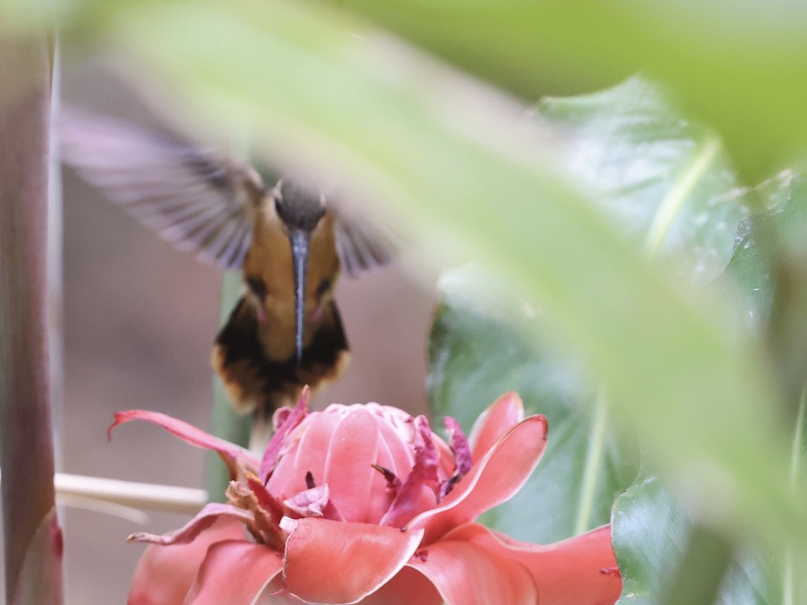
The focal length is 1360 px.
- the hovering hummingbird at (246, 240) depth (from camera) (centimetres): 33
